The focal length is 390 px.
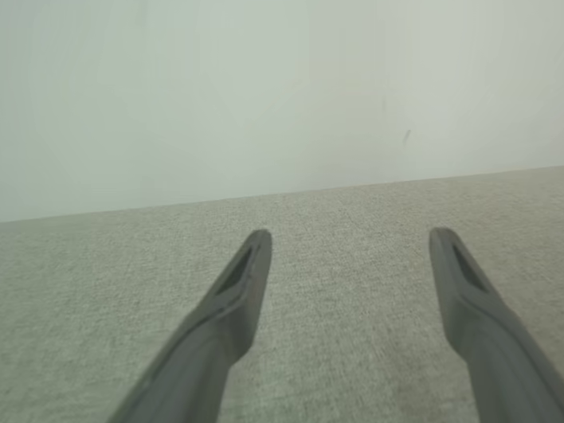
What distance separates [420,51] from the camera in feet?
1.342

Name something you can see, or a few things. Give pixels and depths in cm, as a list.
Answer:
- pale wall [313, 46]: 39.5 cm

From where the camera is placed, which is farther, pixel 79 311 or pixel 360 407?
pixel 79 311

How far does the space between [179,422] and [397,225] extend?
0.522 feet

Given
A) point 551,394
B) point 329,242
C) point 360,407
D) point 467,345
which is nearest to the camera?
point 551,394

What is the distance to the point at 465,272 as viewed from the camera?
88 mm

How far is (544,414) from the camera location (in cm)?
5.4

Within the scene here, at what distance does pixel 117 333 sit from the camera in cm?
14.2

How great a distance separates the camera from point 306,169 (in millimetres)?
447

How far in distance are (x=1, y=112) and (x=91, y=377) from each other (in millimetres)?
354

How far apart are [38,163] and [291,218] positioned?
309 mm

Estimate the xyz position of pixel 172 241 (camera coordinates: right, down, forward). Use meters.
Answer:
(-0.052, 0.015, 0.199)

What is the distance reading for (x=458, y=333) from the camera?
8.0 cm

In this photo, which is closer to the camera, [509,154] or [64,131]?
[64,131]

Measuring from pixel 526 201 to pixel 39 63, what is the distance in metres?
0.412

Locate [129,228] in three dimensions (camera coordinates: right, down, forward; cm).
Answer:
(-7.9, 0.9, 21.7)

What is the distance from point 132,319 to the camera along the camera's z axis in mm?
147

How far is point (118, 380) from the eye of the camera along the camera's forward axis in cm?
12.3
